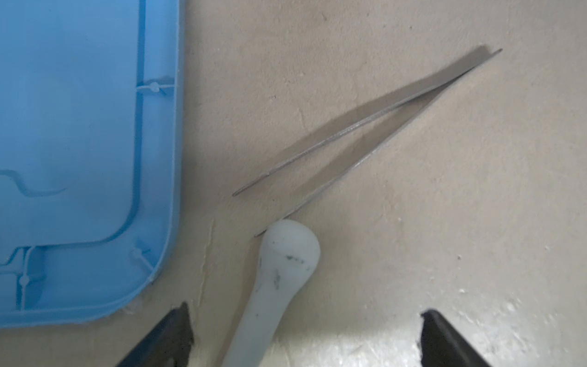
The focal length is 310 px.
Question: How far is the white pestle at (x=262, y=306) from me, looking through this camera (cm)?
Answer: The camera is 12.9 cm from the white pestle at (x=262, y=306).

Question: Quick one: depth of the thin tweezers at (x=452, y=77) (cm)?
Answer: 14.4 cm, roughly.

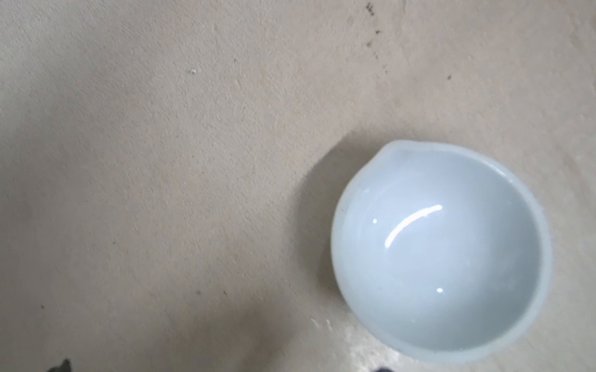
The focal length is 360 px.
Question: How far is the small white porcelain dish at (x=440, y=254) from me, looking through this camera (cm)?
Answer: The camera is 13.9 cm from the small white porcelain dish at (x=440, y=254).

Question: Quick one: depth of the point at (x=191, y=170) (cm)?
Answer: 14.3 cm, roughly.

